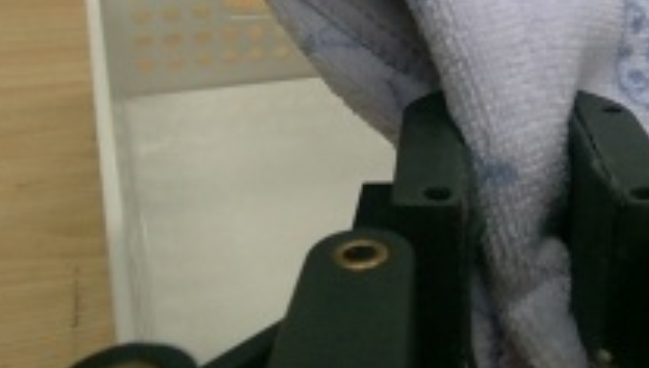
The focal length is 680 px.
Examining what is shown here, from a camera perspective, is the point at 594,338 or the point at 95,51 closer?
the point at 594,338

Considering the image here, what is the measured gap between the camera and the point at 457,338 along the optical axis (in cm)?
8.1

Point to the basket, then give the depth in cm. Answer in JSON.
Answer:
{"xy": [132, 48], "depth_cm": 37.0}

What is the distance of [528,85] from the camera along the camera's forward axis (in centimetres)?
8.9

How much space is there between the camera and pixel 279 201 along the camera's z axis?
35.4 cm

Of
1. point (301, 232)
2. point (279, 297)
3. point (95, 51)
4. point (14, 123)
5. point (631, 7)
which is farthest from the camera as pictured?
point (14, 123)

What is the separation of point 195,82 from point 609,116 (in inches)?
12.99

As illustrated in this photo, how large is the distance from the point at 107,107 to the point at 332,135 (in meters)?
0.143

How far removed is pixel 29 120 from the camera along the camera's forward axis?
1.241 feet

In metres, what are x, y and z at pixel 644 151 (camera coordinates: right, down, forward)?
(0.040, -0.004, 0.081)

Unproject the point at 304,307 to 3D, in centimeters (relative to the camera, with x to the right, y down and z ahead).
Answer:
(-0.2, 1.1, 6.5)

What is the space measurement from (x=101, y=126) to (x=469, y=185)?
0.686ft

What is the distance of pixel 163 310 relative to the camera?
12.24 inches

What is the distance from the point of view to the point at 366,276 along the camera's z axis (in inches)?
2.69

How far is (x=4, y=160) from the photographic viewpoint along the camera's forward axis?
35.9cm

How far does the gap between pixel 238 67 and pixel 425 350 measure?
33.2 cm

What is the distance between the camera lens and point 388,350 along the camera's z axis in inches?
2.33
